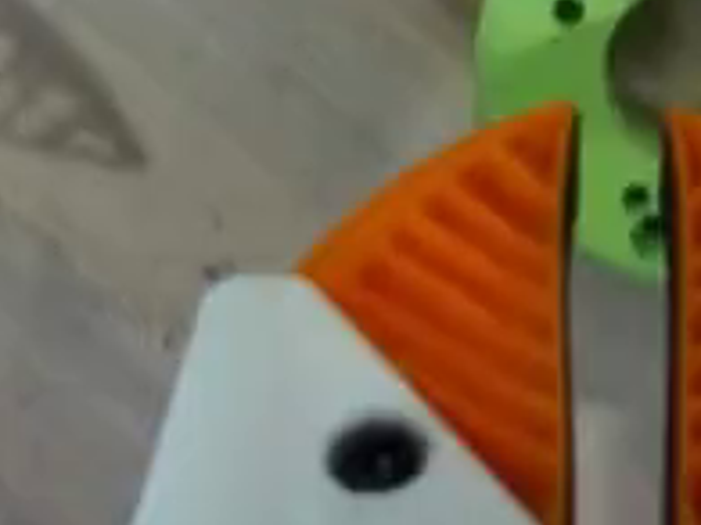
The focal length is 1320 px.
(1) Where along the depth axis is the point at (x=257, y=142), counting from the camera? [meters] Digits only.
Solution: 0.29
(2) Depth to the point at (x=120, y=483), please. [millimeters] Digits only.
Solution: 332
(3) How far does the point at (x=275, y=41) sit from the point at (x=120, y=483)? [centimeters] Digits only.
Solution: 12
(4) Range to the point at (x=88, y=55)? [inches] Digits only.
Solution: 12
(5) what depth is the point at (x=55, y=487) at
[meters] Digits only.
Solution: 0.34
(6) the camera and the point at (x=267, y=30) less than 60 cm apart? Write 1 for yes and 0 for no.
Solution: 1
